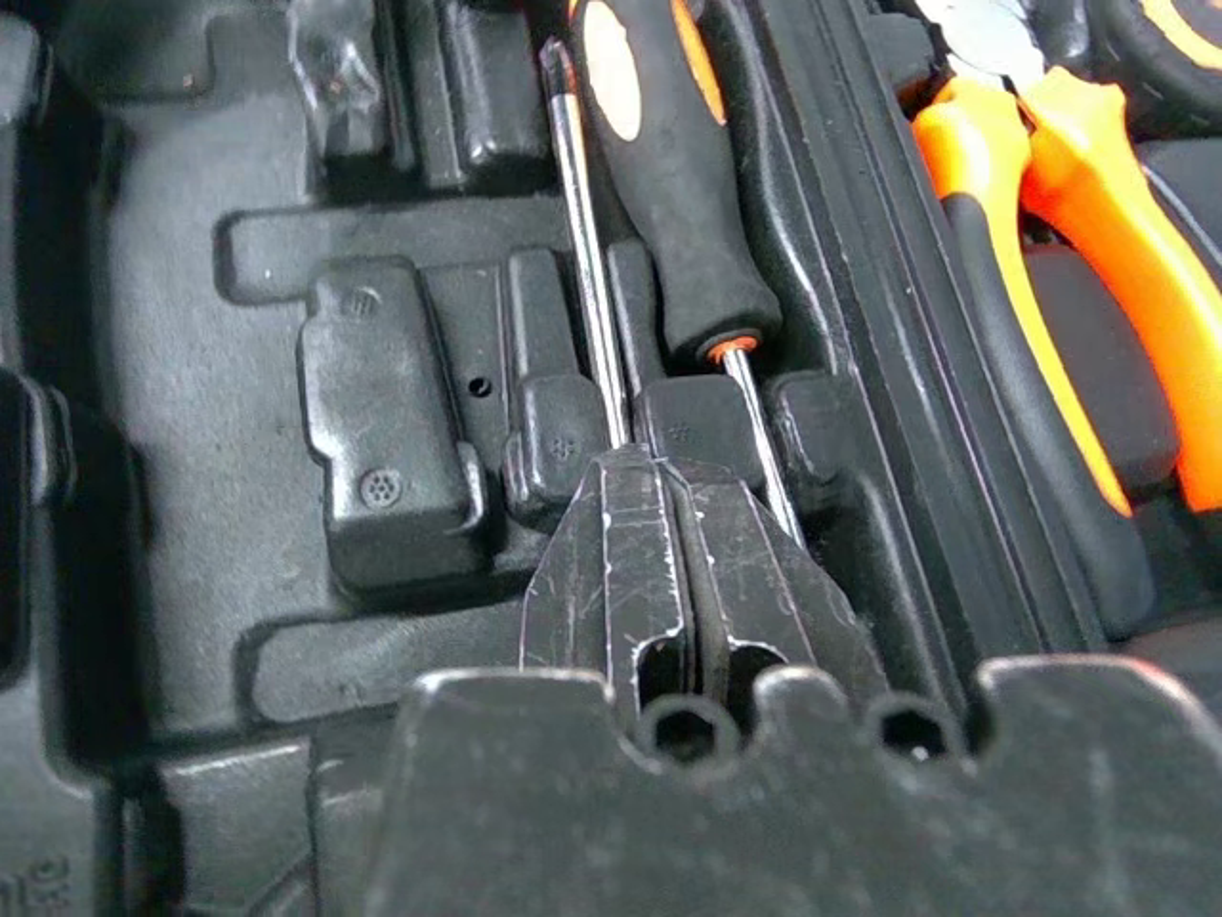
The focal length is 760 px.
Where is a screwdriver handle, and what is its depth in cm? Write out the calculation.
Position in the image: (642, 62)
Edge pixels: (618, 190), (732, 153)
Size in pixels = sqrt((732 - 618)**2 + (190 - 153)**2) = 120 px
True size ~ 2.1 cm
Depth = focal length * true size / size in pixels = 760 * 2.1 / 120 = 13.3 cm
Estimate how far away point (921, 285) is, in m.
0.125
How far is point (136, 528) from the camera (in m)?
0.115
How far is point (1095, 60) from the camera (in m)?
0.152
